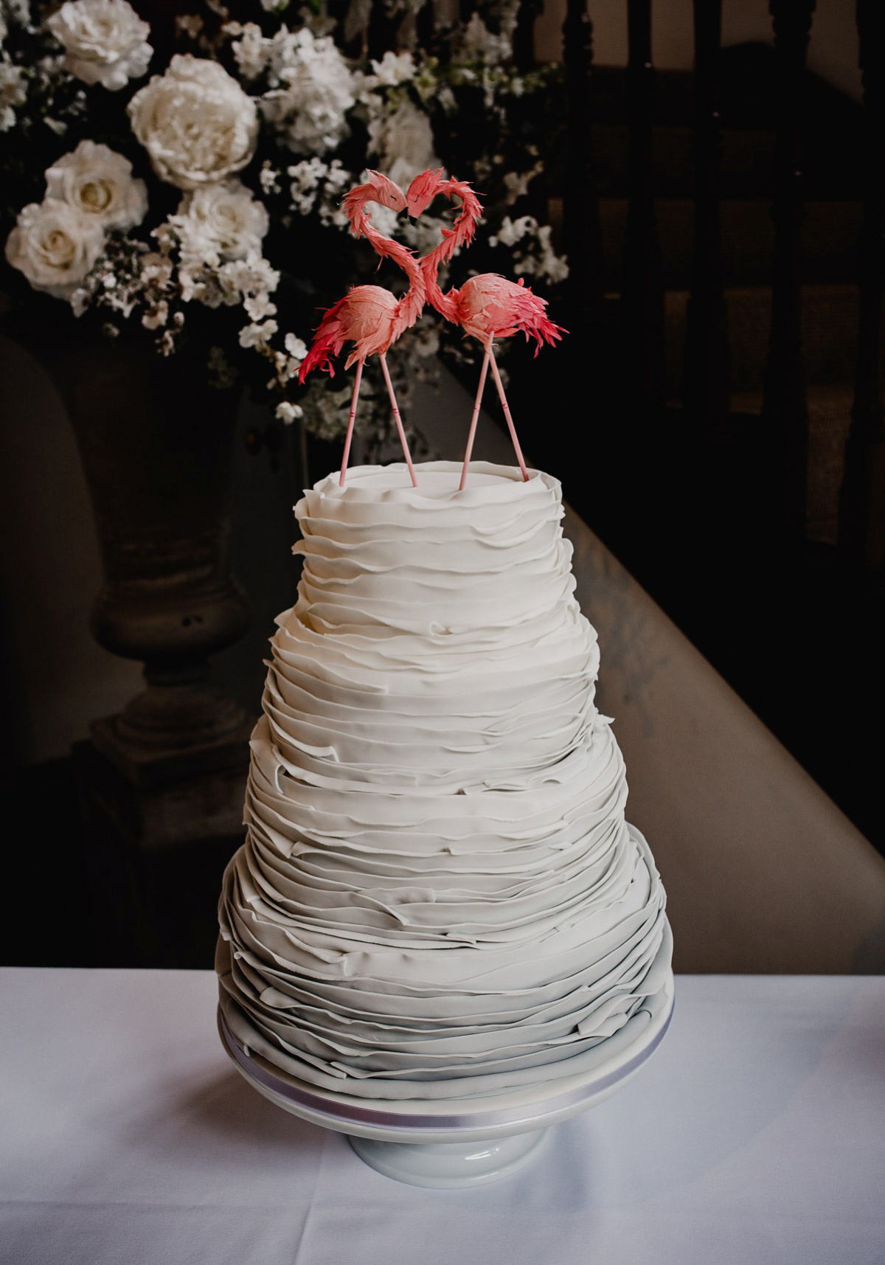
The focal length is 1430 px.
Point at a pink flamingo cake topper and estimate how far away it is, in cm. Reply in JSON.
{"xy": [479, 297], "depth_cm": 88.1}
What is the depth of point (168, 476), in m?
1.609
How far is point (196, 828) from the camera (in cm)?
178.3
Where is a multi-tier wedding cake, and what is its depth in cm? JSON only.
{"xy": [435, 806], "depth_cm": 84.7}
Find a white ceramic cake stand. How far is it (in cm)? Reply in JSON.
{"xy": [450, 1120], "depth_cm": 82.5}
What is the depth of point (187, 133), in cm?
135.3
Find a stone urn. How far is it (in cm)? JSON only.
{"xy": [155, 543], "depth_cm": 163.4}
